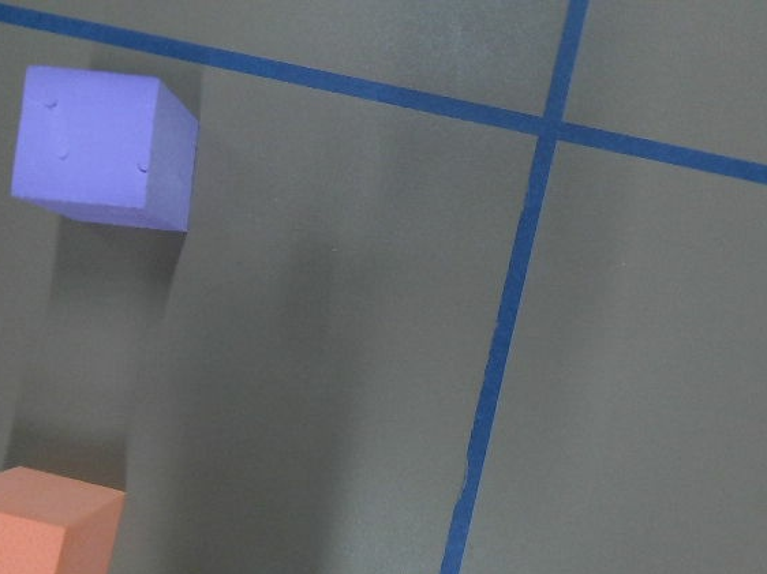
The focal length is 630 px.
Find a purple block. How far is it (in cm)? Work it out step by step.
Position in the image: (107, 139)
Opposite edges: (18, 138), (194, 157)
Span in pixels = √((194 − 18)² + (157 − 138)²) = 177 px
Actual span ≈ 8.1 cm
Depth = focal length × actual span ÷ span in pixels = 630 × 8.1 ÷ 177 = 28.8 cm
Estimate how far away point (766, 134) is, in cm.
33.4
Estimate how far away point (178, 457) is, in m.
0.337
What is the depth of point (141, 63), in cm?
34.0
